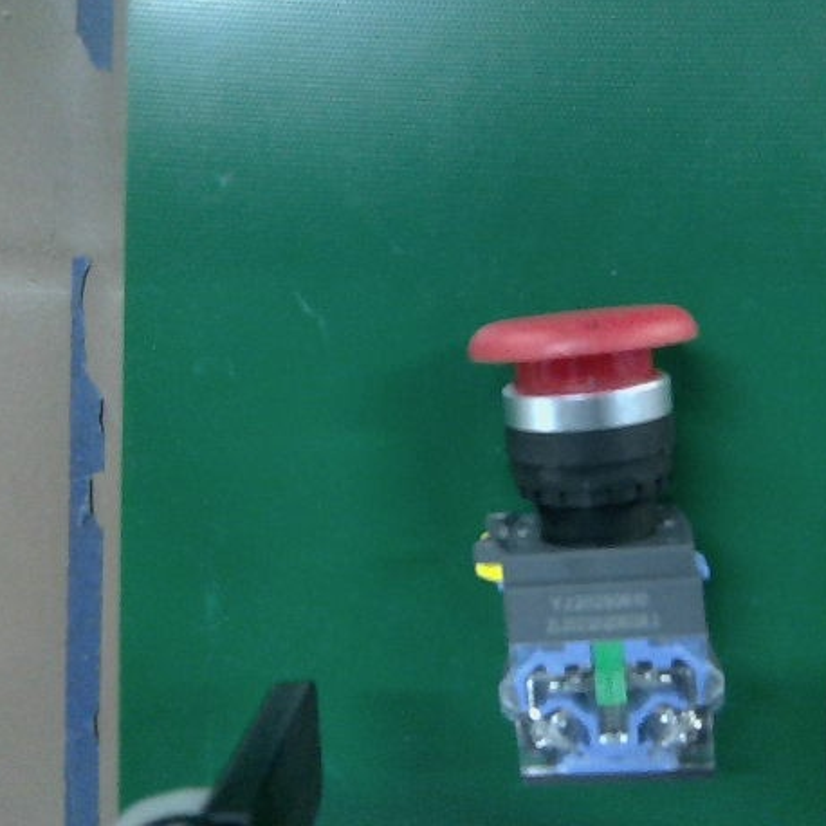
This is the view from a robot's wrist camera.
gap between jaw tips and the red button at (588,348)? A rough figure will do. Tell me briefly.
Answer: Distance from the fingertips to the red button at (588,348): 0.07m.
